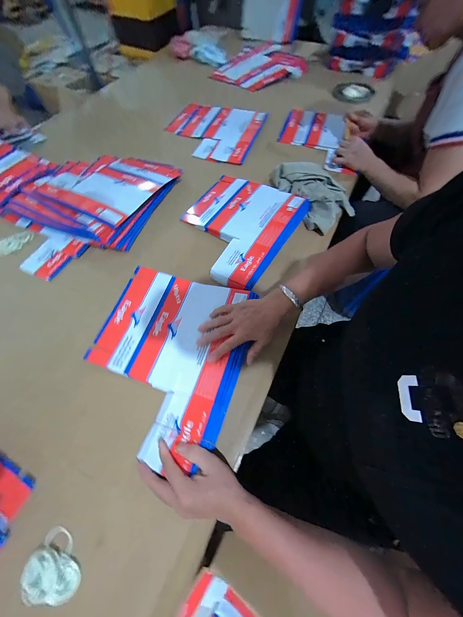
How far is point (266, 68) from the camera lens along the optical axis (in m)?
1.07

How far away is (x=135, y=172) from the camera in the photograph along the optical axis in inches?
25.91

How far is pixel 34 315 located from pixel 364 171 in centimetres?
106.6

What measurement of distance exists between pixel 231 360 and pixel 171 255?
0.35m

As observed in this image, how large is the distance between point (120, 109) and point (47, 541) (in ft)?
4.47

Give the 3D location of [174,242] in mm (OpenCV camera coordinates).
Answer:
(-156, -181, 583)

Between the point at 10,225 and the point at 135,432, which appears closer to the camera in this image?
the point at 135,432

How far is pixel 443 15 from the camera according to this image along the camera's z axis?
477 mm

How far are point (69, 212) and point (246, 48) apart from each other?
70.12 inches

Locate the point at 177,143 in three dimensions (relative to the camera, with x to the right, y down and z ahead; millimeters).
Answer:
(-224, -679, 869)

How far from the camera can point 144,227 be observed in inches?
22.09

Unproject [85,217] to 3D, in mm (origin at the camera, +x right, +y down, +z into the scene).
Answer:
(-385, -241, 558)

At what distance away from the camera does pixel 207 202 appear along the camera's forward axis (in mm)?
632

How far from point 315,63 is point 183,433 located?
1778mm

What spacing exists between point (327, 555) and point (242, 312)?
34.3 centimetres

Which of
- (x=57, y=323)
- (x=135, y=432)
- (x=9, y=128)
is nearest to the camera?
(x=135, y=432)

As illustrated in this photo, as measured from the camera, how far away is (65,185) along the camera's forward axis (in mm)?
662

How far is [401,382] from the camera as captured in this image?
19.5cm

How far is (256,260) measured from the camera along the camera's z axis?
50.0 centimetres

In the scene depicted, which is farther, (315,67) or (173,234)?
(315,67)

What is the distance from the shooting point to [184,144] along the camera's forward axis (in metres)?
0.86

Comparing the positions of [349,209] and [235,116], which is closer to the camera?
[349,209]

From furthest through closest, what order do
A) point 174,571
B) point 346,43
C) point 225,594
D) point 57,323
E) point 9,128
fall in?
point 346,43 > point 9,128 > point 225,594 > point 57,323 > point 174,571
